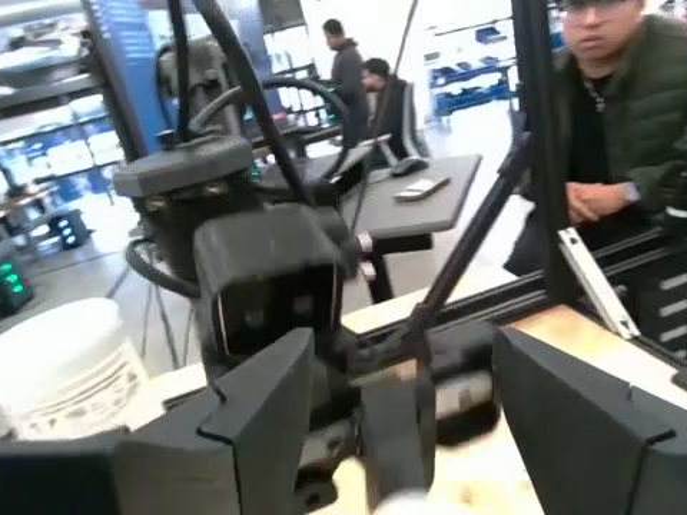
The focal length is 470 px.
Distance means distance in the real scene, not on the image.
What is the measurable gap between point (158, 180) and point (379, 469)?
147 mm

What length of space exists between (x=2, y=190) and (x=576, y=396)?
589.1cm

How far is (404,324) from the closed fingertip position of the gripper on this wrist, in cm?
49.2

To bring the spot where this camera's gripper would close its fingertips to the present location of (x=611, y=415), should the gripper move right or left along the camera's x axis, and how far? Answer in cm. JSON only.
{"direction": "right", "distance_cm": 2.4}

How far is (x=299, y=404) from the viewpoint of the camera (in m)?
0.090

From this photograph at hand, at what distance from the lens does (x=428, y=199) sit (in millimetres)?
1006

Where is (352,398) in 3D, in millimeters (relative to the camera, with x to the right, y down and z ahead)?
(4, 56, 183)

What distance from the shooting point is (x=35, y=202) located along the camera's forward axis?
16.078 feet

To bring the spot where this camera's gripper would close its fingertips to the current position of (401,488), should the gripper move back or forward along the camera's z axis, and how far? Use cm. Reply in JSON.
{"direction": "forward", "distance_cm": 2.9}

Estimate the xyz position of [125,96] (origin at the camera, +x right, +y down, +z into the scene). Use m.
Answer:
(-0.422, -0.311, 0.908)

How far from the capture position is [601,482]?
2.57 inches

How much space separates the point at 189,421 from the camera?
64 mm

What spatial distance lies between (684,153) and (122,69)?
959 millimetres

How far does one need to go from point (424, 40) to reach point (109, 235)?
3.907 metres

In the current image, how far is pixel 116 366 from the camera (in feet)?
1.256

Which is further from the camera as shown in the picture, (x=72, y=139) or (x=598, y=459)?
(x=72, y=139)

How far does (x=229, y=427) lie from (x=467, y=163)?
4.075 ft

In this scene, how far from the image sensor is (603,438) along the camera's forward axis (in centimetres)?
6.4

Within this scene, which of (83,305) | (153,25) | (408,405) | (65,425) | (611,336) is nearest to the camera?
(408,405)

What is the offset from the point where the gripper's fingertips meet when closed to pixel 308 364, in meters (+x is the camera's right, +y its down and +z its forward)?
(-0.021, 0.002, -0.013)

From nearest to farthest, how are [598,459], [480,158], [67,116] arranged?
[598,459]
[480,158]
[67,116]

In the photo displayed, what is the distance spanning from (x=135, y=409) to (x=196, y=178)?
274 mm

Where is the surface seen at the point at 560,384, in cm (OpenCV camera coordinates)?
(3.6, 2.1, 7.6)

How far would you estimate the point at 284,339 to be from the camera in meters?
0.099

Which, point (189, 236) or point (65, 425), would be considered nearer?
point (189, 236)

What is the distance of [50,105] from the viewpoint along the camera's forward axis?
4.844 metres

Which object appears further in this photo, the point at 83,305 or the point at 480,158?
the point at 480,158
